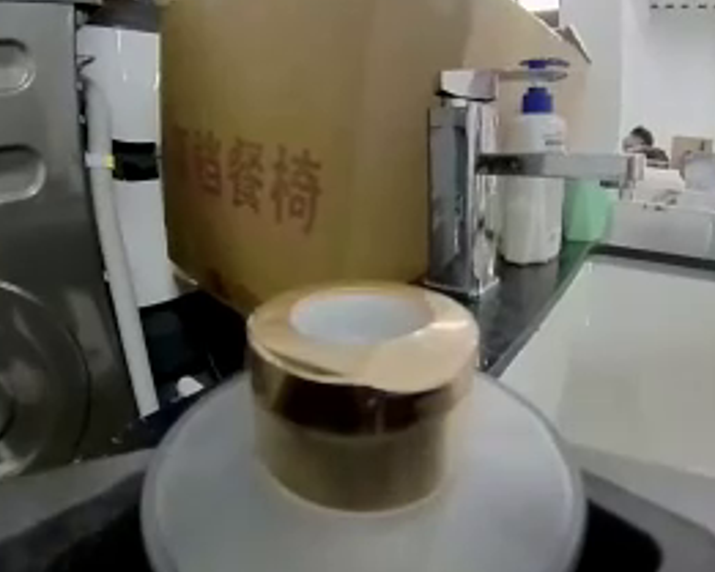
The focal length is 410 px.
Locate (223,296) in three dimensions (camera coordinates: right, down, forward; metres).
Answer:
(-0.218, 0.020, 0.657)

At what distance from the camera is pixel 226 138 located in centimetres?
50.4

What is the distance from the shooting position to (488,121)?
0.286m

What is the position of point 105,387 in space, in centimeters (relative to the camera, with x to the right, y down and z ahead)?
(-28.3, 12.1, 42.5)

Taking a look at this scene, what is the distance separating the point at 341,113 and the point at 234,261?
0.962 ft

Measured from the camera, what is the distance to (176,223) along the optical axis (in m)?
0.701

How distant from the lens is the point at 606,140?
139.3cm

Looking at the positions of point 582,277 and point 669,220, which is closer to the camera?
point 582,277

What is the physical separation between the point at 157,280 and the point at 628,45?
1.918 metres

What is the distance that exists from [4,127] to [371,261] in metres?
0.371

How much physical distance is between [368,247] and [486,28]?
0.244 meters

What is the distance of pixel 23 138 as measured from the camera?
0.296 metres

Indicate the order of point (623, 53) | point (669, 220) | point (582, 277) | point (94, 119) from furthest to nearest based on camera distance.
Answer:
point (623, 53), point (669, 220), point (582, 277), point (94, 119)

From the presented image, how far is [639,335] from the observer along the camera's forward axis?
445 millimetres

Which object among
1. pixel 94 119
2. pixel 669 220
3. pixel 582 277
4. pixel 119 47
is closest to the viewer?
pixel 94 119

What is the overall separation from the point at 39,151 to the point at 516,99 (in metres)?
0.471

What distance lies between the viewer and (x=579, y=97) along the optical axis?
0.640 m

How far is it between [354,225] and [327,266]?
0.065m

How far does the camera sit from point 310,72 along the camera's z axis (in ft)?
1.266

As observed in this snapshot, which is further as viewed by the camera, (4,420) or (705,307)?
(705,307)

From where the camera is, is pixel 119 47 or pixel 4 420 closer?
pixel 4 420

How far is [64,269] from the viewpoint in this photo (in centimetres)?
36.1

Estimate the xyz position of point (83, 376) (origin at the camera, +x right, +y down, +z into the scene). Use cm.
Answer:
(-29.5, 10.4, 40.0)
